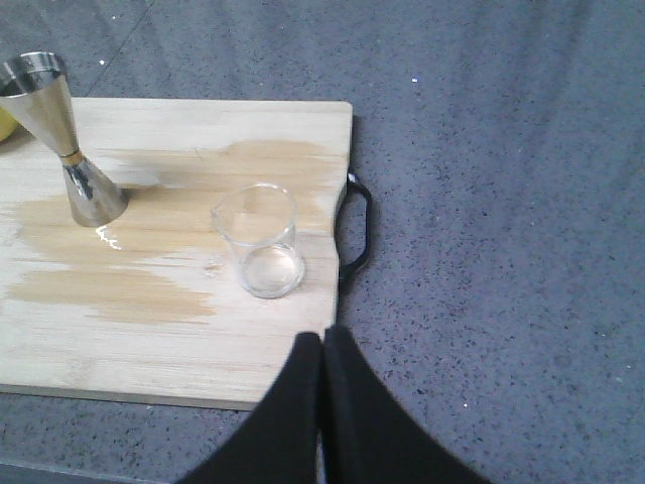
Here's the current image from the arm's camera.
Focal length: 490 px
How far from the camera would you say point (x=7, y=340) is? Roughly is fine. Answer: It's about 306 mm away.
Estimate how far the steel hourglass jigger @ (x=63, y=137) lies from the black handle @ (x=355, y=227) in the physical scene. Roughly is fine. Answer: That's roughly 203 mm.
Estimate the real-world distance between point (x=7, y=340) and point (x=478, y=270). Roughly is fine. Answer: approx 305 mm
